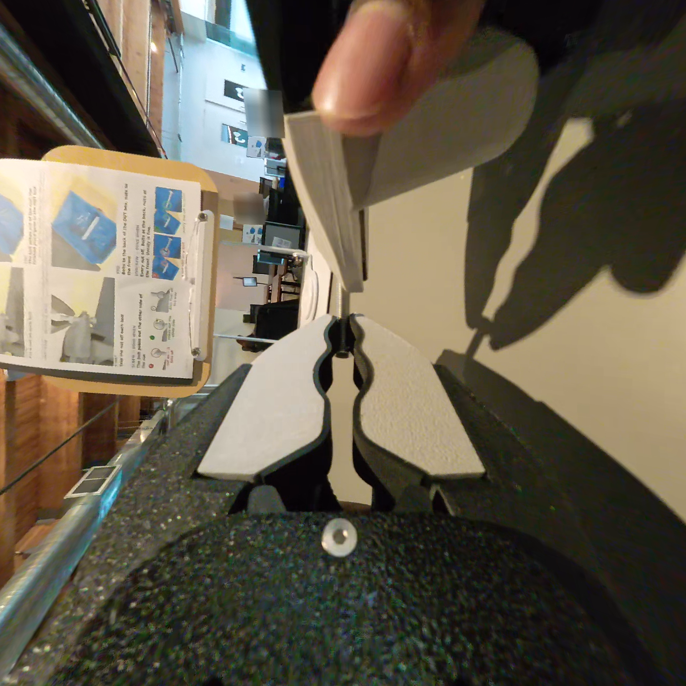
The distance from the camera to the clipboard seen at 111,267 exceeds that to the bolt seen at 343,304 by 28.4 cm.
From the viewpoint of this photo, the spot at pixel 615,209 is 9.0 cm away.
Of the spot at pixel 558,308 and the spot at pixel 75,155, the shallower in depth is the spot at pixel 558,308.
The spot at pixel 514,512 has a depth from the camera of 5.8 cm.
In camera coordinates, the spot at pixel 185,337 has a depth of 42.5 cm.
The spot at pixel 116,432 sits 497.0 cm from the camera.
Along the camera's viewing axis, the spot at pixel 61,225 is 39.3 cm out.
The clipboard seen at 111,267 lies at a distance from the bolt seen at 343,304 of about 44.0 cm.
